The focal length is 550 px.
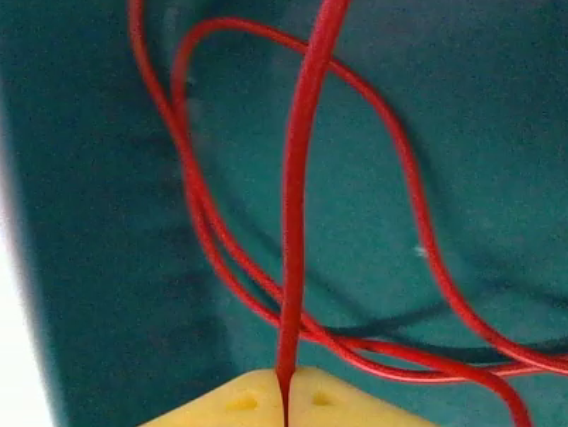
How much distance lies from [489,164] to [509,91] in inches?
0.72

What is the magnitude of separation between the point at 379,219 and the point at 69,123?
93mm

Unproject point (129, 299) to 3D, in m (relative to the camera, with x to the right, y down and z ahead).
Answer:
(-0.045, 0.025, 0.160)

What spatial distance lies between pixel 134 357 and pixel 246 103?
8.4 cm

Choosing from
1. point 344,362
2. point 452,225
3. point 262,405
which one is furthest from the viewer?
point 344,362

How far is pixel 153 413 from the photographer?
15.8 centimetres

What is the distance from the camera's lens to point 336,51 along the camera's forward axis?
15.6cm

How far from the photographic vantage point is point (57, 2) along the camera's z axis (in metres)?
0.153

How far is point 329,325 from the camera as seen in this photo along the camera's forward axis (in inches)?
6.58

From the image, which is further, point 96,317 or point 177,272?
point 177,272

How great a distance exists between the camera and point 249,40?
0.564 ft

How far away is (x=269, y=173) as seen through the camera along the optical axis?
173mm

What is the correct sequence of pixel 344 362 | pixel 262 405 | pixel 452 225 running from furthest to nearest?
pixel 344 362
pixel 452 225
pixel 262 405

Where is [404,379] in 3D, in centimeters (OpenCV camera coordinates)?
(3.3, 4.5, 15.3)

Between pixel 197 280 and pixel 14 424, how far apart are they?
158 millimetres

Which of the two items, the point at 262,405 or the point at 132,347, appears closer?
the point at 262,405

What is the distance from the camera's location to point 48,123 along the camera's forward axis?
0.151 meters

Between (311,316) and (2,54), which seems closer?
(2,54)

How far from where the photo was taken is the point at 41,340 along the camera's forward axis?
0.466ft

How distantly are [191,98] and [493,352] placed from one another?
0.397 feet

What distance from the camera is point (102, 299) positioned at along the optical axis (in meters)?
0.154

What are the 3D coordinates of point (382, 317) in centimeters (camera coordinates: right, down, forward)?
(2.8, 2.9, 15.8)

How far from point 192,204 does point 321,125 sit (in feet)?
0.170
